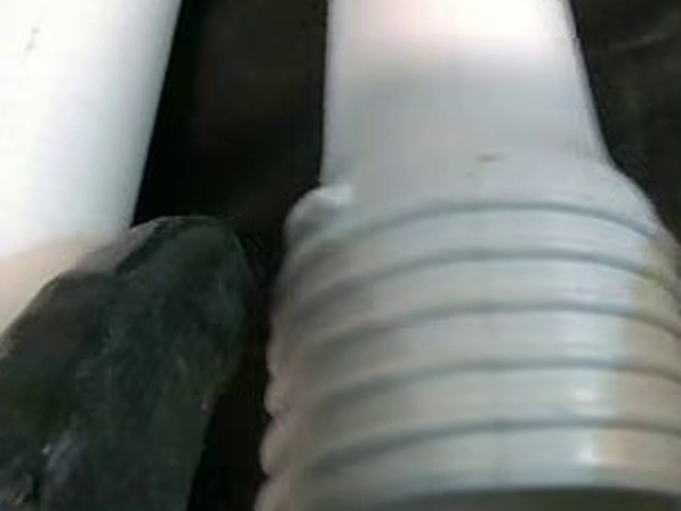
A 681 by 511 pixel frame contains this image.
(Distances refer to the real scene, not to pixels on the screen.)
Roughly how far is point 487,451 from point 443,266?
0.056ft

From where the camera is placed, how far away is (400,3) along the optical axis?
117mm

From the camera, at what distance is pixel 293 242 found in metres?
0.100

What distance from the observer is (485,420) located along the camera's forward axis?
0.076m

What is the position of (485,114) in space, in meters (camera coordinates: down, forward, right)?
(-0.016, 0.101, 0.017)

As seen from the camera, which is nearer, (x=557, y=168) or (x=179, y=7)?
(x=557, y=168)

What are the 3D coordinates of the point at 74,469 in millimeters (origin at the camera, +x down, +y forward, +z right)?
(14, 66, -18)

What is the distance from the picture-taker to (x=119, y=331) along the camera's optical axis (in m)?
0.074

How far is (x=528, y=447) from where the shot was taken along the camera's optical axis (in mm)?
75

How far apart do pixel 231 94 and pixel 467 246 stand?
0.077 m

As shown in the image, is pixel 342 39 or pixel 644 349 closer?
pixel 644 349

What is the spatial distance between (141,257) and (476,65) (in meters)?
0.047

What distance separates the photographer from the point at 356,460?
3.04 inches

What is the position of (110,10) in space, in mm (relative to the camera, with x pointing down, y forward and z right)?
(-36, 133, -34)

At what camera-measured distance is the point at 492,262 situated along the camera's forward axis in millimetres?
83

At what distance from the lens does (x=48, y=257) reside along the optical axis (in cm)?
10.6

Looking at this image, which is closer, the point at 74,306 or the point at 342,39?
the point at 74,306

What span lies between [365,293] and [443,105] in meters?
0.028

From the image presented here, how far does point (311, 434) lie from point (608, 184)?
4.0 cm

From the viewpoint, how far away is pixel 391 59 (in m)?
0.112
